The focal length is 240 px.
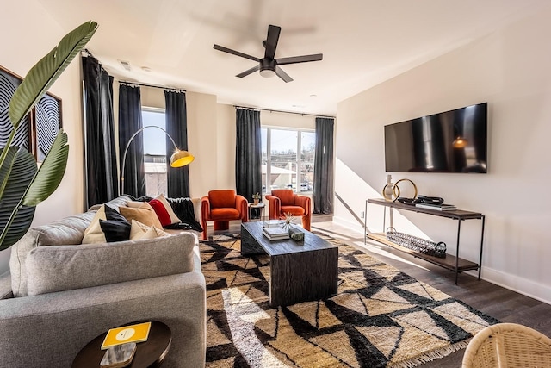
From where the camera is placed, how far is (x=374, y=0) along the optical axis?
6.62 ft

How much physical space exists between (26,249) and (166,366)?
0.90 m

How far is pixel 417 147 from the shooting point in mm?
3289

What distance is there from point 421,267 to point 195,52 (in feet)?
12.5

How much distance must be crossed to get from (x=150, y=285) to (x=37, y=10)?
2.57 meters

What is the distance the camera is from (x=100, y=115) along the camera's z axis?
312cm

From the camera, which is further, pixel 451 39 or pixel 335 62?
pixel 335 62

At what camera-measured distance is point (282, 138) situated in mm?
6121

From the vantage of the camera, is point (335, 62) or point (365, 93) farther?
point (365, 93)

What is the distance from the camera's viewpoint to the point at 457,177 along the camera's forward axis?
2.89 metres

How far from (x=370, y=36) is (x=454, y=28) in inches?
31.3

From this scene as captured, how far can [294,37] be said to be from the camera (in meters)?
2.63

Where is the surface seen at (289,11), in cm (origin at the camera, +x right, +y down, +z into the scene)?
(13, -157, 219)

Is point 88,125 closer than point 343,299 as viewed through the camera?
No

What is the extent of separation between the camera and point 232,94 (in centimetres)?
467

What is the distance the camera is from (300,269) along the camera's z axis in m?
2.08

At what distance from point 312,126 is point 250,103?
72.4 inches

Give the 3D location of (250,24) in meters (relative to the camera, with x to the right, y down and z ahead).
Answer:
(-0.24, -1.59, 2.39)

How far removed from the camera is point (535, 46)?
87.1 inches

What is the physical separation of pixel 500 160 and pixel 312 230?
9.41 ft

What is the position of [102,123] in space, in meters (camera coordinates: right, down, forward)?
(-2.29, -0.80, 3.16)

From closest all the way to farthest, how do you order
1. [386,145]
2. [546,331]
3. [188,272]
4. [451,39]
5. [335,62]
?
[188,272]
[546,331]
[451,39]
[335,62]
[386,145]

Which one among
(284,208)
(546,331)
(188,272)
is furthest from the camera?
(284,208)
